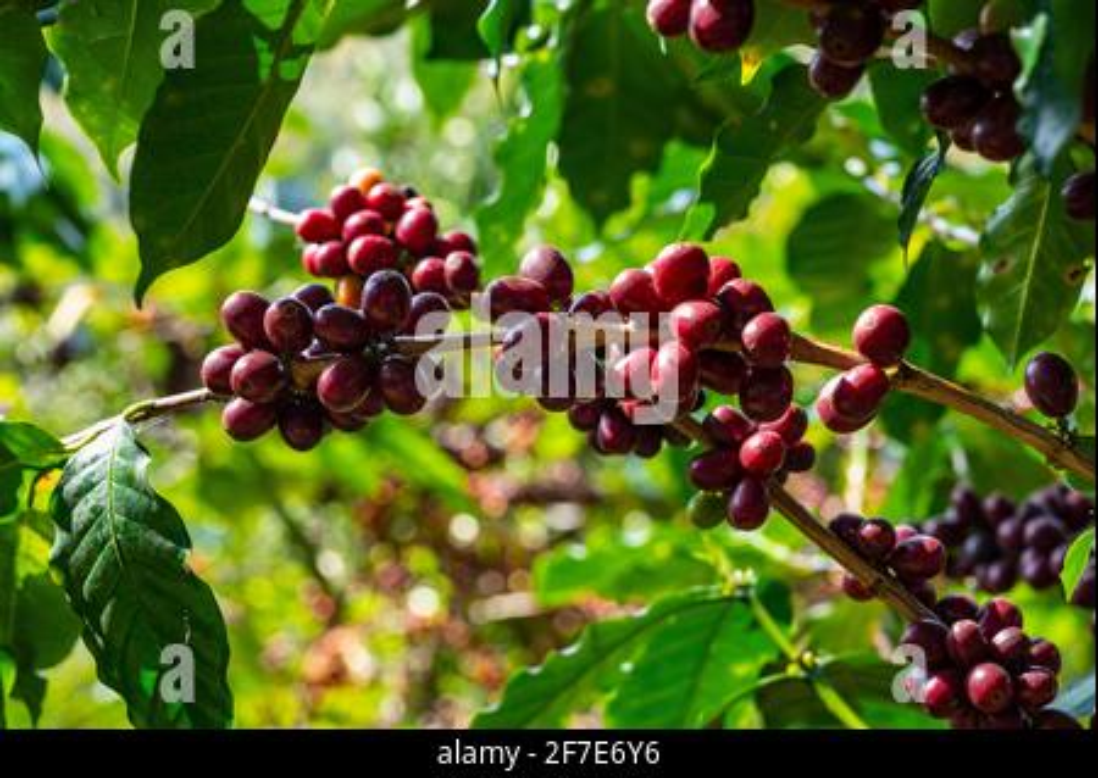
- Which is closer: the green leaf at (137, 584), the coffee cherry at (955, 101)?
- the coffee cherry
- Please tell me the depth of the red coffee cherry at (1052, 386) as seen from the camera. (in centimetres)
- 57 centimetres
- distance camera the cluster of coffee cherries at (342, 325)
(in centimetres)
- 59 centimetres
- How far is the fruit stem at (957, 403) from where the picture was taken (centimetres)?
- 56 centimetres
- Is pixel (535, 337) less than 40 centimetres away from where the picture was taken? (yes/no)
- no
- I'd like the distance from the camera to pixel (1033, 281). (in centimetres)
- 64 centimetres
